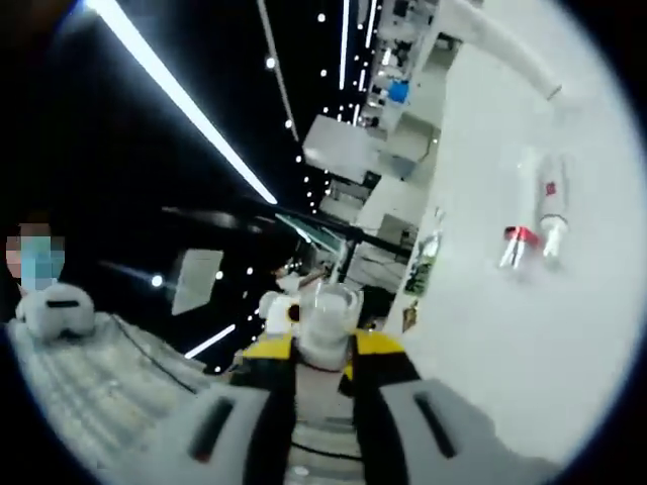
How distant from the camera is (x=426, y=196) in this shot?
196.2cm

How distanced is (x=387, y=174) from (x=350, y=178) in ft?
3.462

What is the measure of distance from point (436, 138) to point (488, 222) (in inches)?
134.70

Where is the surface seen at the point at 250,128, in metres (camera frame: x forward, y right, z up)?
(2.927, -1.186, 1.812)

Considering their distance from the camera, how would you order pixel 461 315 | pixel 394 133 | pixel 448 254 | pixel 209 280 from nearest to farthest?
1. pixel 461 315
2. pixel 448 254
3. pixel 209 280
4. pixel 394 133

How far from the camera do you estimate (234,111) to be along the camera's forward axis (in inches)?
94.83

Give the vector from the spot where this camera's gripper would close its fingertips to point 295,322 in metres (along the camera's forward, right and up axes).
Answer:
(0.107, -0.044, -0.041)

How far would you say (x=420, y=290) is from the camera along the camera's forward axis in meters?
0.422

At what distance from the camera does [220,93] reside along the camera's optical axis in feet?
6.555

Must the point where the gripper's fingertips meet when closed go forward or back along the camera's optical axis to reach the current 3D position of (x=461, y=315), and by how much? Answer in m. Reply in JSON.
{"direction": "forward", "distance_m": 0.119}

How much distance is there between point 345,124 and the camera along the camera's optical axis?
440.2 centimetres

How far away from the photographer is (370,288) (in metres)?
1.639

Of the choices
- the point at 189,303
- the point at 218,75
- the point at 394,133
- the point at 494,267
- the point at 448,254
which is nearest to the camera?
the point at 494,267

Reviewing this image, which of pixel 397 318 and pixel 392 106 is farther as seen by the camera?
pixel 392 106

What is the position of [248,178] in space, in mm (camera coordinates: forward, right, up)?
(2981, -1149, 954)

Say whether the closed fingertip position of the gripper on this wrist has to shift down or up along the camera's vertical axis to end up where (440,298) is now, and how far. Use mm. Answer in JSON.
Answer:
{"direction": "down", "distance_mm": 48}

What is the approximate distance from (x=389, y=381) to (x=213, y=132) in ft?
7.942

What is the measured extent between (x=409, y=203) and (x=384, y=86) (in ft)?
12.729

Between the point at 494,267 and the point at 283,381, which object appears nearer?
the point at 283,381

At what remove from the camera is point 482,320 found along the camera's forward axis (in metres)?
0.197

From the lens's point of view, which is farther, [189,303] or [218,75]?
[189,303]

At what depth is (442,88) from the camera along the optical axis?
1.674 metres

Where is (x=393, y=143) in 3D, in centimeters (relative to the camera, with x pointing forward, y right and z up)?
(321.1, 119.8, 166.1)

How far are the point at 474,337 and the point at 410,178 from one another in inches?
162.01

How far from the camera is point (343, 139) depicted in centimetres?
437.7

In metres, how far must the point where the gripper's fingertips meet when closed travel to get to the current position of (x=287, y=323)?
0.123

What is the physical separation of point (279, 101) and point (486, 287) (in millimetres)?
4048
